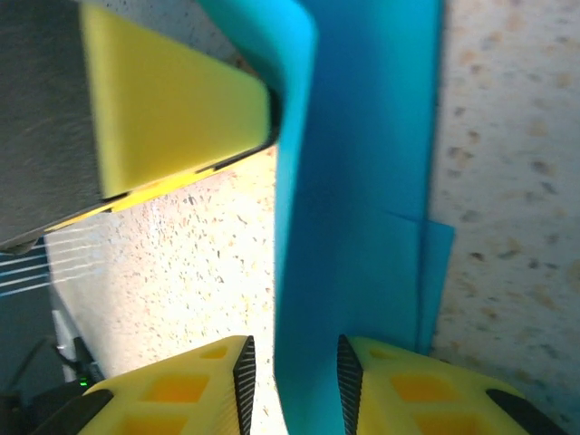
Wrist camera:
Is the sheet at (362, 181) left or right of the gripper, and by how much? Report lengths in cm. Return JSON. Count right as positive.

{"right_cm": 1.5}

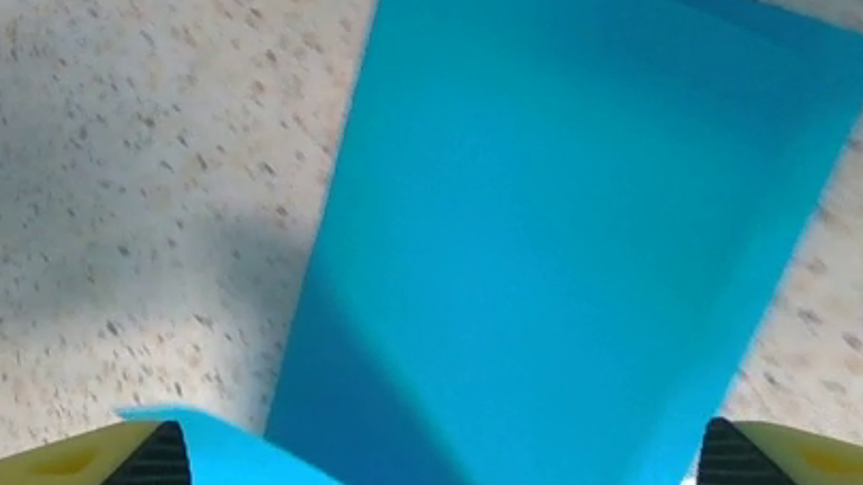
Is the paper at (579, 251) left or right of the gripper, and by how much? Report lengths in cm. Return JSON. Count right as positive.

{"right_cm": 2.6}

